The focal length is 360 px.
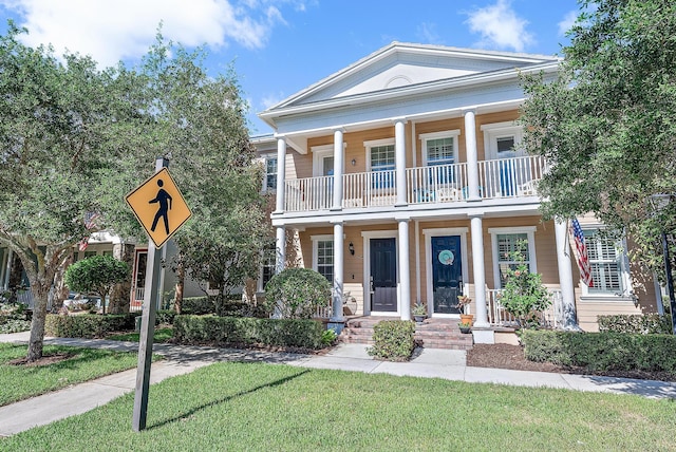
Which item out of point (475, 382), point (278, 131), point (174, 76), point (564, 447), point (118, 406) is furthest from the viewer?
point (278, 131)

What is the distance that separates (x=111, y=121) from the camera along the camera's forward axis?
7.95 meters

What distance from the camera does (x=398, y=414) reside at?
4.71 meters

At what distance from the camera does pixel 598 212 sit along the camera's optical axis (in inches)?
247

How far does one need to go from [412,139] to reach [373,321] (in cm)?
619

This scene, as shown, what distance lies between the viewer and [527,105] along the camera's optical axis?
5.92 m

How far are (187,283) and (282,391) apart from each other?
1337 cm

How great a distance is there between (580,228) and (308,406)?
8552 millimetres

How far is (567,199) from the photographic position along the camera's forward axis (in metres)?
5.68

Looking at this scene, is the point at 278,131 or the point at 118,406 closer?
the point at 118,406

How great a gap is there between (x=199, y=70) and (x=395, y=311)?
9.36 meters

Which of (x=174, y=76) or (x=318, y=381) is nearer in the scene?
(x=318, y=381)

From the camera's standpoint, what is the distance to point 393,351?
8180 mm

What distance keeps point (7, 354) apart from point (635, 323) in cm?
1527

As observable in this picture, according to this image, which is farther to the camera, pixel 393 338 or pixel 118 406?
pixel 393 338

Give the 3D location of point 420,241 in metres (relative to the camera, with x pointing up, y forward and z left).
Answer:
(-0.51, 12.06, -2.76)

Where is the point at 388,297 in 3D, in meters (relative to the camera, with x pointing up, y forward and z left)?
(-2.40, 12.19, -1.69)

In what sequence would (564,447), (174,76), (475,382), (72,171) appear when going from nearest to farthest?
(564,447)
(475,382)
(72,171)
(174,76)

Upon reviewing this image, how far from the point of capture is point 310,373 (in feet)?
22.5

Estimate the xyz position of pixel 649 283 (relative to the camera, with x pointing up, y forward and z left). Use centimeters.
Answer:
(-152, 956, -821)

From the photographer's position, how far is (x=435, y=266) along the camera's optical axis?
38.9 ft

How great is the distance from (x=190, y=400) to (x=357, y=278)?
26.0 feet

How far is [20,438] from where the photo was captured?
4023mm
